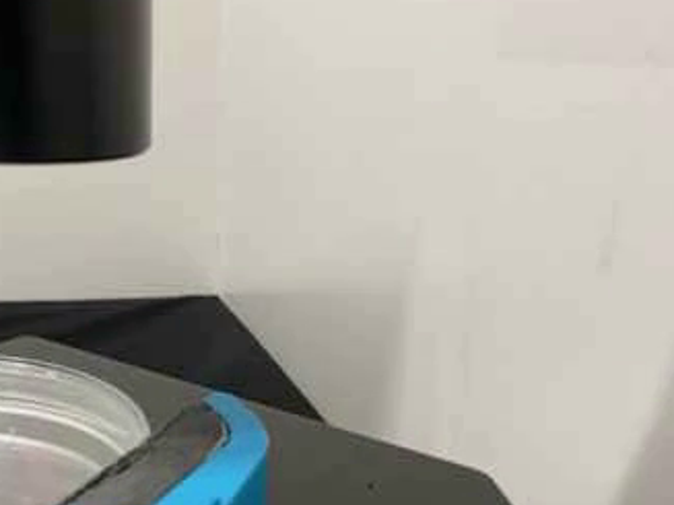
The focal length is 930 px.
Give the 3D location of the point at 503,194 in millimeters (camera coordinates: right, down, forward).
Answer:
(83, -28, 487)

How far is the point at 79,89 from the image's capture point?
0.133 meters

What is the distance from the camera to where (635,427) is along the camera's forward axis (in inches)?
15.98

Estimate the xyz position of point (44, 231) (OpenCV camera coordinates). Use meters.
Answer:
(-0.274, -0.021, 0.852)

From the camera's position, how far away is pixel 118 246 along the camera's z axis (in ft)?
2.894

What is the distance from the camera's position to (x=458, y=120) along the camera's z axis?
52.3cm

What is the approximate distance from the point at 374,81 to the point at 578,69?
198 mm

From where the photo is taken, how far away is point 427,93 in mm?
552

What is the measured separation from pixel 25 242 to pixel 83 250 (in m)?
0.055

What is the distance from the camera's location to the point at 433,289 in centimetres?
55.5

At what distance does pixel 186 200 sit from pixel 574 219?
0.520 m

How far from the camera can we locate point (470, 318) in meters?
0.519

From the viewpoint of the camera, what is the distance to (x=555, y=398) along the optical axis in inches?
17.86

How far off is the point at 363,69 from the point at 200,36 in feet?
0.921

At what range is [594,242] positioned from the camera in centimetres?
42.7

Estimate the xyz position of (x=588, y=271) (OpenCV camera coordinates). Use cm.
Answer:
(11.0, 0.9, 43.0)

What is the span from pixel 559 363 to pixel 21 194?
1.840ft
